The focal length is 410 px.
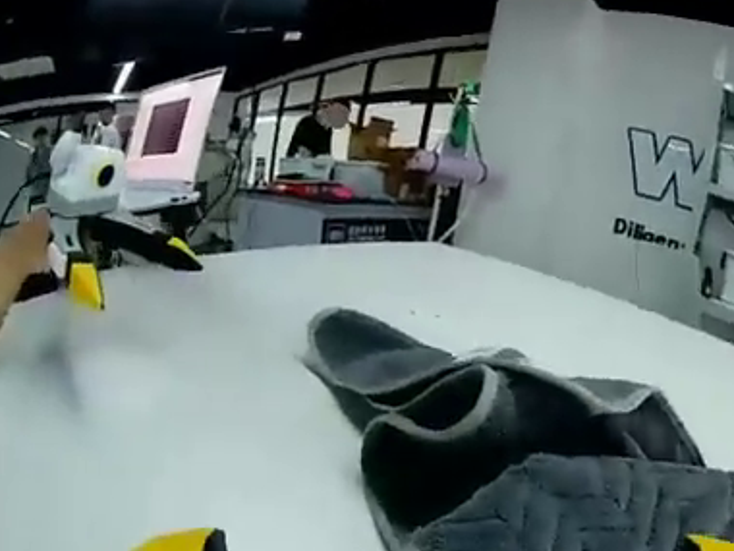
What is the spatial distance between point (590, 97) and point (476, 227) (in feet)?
4.145

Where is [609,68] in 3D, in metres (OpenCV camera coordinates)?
(1.481, -1.469, 2.115)

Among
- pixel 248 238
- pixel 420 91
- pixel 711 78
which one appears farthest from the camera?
pixel 420 91

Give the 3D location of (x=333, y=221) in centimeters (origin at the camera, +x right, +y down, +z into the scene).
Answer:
(-20.6, -32.2, 241.7)

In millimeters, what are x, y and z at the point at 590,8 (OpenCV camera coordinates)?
(1388, -1988, 2116)

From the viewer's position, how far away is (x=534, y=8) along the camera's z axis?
238.8 cm

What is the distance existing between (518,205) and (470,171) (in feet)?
1.628

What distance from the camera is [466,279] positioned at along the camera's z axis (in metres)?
0.828

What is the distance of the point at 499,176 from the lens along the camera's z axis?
2.740 metres

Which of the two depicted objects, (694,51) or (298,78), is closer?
(694,51)

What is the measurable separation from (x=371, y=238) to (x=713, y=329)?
218.0 centimetres

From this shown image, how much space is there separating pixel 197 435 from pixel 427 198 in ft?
8.998

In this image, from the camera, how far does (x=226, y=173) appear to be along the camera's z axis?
4.422m

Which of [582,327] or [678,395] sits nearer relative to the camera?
[678,395]

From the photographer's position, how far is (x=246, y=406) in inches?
12.22

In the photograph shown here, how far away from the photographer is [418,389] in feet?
0.767

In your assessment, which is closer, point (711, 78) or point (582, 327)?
point (582, 327)

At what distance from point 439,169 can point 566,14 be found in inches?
61.91

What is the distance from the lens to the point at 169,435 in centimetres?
26.0

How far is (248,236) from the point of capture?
2961mm

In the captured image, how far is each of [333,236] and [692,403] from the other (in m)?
2.201

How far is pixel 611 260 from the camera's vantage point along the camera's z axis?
226.7cm

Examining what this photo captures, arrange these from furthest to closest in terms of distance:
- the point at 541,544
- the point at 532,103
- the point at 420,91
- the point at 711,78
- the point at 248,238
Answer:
the point at 420,91 → the point at 248,238 → the point at 532,103 → the point at 711,78 → the point at 541,544
